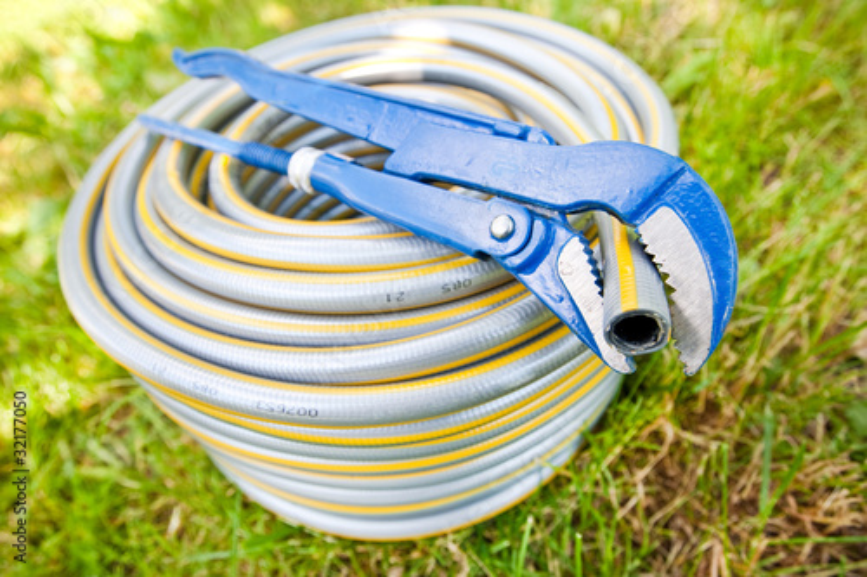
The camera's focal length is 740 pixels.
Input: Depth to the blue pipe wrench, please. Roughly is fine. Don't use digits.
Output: Forty-four centimetres.
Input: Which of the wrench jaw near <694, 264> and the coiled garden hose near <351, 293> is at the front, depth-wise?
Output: The wrench jaw.
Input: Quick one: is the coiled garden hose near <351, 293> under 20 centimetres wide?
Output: No.
